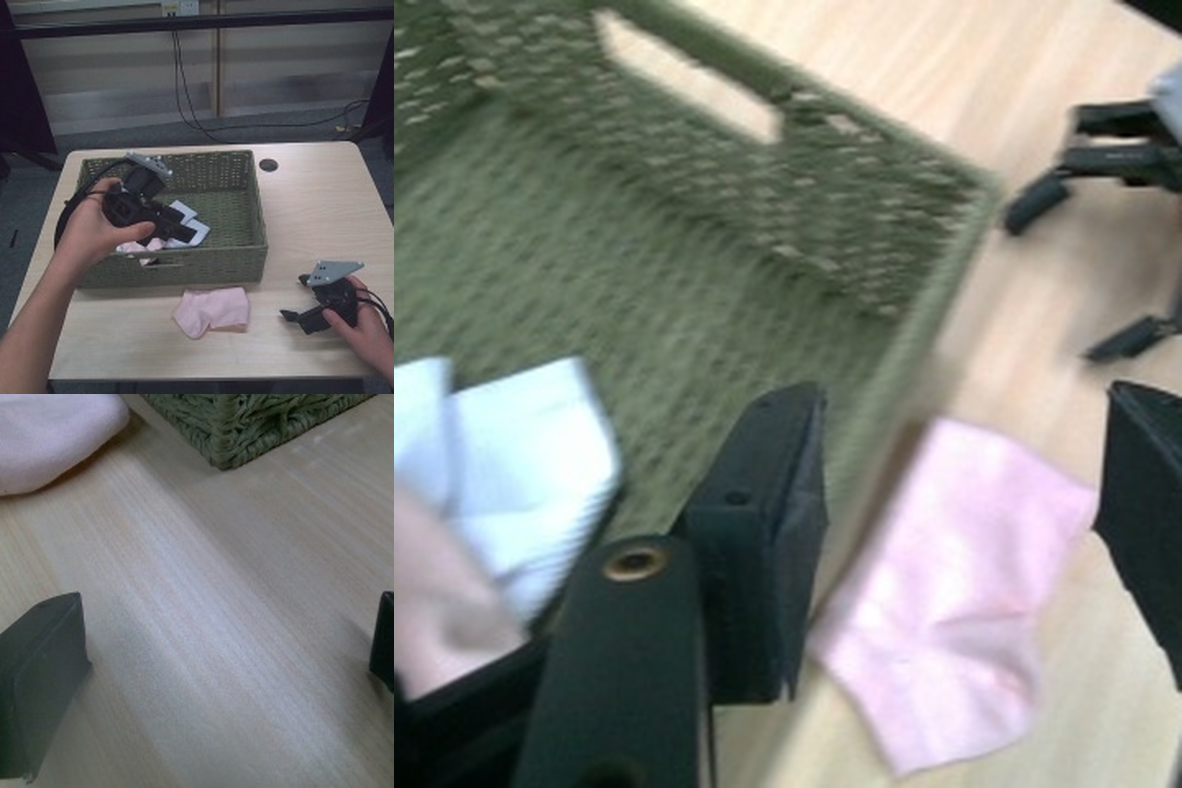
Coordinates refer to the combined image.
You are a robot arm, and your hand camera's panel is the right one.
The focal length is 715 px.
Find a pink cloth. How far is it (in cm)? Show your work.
Position in the image: (963, 576)
Edge pixels: (881, 744), (1045, 460)
Size in pixels = √((1045 - 881)² + (744 - 460)²) = 328 px
Actual size ≈ 14.2 cm
Depth = focal length × actual size / size in pixels = 715 × 14.2 / 328 = 31.0 cm
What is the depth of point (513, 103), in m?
0.34
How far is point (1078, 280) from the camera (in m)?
0.38
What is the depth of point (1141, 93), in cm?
45.3
